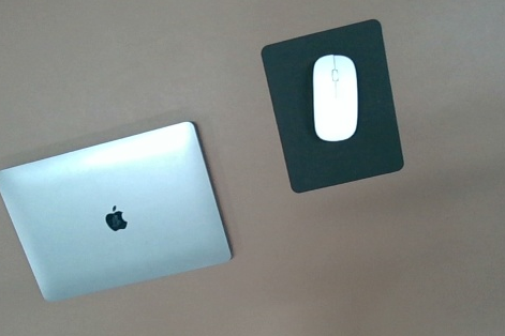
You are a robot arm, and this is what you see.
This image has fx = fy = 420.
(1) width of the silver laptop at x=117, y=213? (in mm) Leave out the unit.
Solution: 212
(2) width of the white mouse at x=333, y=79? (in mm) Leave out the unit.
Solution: 59
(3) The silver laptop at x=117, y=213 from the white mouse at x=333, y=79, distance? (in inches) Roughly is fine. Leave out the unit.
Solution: 14
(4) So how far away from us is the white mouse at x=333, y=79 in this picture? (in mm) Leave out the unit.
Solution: 542
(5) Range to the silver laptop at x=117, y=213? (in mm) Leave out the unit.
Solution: 609
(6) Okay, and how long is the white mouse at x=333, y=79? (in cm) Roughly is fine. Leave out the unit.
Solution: 11
